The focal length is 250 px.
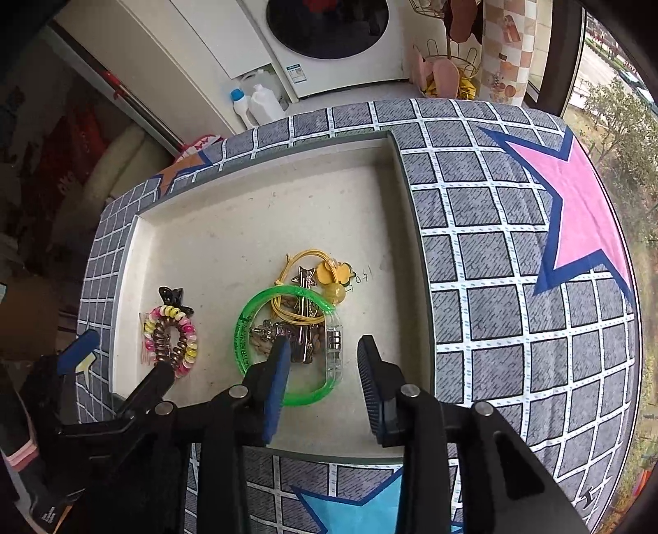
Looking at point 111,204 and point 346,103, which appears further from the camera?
point 346,103

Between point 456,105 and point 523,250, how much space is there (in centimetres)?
16.0

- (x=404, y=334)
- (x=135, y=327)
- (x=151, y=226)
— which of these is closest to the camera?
(x=404, y=334)

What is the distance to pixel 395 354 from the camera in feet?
0.48

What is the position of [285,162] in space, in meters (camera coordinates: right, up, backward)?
(-0.030, 0.097, -0.190)

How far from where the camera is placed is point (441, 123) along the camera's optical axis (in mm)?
182

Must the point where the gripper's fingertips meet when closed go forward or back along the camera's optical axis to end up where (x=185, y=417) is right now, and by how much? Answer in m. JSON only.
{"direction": "back", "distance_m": 0.066}

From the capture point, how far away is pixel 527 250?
136mm

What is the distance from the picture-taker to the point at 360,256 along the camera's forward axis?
0.17 metres

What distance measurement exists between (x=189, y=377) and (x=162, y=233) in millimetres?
173

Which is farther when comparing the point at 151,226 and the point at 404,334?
the point at 151,226

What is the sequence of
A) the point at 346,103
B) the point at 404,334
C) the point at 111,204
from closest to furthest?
the point at 404,334, the point at 111,204, the point at 346,103

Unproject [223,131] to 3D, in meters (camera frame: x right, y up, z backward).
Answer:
(-0.452, 0.684, -0.952)

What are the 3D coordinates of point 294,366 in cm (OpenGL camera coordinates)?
(-1.8, -5.8, -16.2)

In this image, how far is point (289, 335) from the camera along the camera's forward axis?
0.525 ft

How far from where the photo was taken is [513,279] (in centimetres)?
13.5

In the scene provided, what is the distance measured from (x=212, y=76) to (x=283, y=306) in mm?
1215

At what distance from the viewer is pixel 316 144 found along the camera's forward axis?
0.579 ft

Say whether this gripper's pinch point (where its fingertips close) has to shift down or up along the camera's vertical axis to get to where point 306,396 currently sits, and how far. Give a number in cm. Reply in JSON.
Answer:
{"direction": "down", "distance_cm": 3.7}

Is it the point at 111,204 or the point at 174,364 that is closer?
the point at 174,364

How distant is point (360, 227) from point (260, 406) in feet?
0.46

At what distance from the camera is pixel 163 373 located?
0.285ft

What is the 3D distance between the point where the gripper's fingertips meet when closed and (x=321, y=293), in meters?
0.04

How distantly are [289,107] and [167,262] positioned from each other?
1.27m

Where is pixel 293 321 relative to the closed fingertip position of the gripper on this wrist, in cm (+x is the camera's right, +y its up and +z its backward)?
(-1.9, 1.1, -2.8)

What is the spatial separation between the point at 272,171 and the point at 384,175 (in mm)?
94

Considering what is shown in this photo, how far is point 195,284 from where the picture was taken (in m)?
0.21
